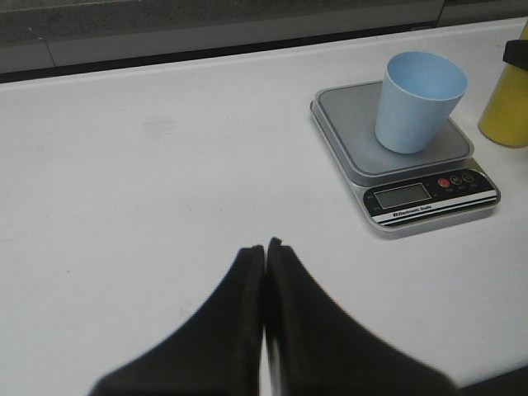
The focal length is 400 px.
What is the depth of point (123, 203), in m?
0.424
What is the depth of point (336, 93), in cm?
49.5
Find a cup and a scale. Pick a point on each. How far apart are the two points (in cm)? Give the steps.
Cup: pixel (424, 86), depth ≈ 42.0 cm
Scale: pixel (404, 191), depth ≈ 41.9 cm
Offset in the image plane ≈ 11.1 cm
Depth offset = 42.0 - 41.9 = 0.1 cm
Total distance = √(offset in the image plane² + depth offset²) = √(11.1² + 0.1²) = 11.1 cm
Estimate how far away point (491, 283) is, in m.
0.377
